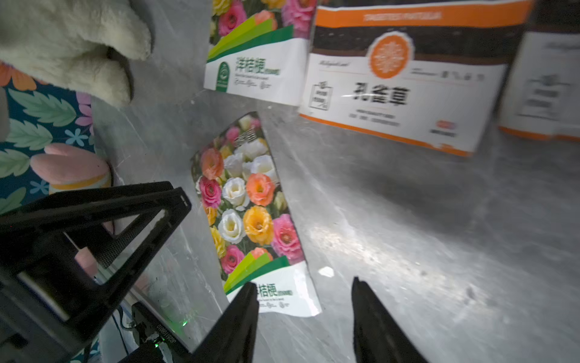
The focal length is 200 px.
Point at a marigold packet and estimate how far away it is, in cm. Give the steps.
Pixel: (407, 66)
Edge pixels: (314, 35), (502, 79)
Span in pixels = √((502 - 314)² + (79 - 35)²) = 193 px
Real span ≈ 11.1 cm
Depth = focal length × real span / span in pixels = 200 × 11.1 / 193 = 11.5 cm
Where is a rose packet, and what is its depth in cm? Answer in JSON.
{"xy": [256, 241], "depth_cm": 20.2}
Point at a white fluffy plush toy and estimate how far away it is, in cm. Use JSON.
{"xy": [57, 35], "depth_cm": 20.5}
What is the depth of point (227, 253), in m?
0.224
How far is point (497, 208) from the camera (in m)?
0.108
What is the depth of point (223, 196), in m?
0.218
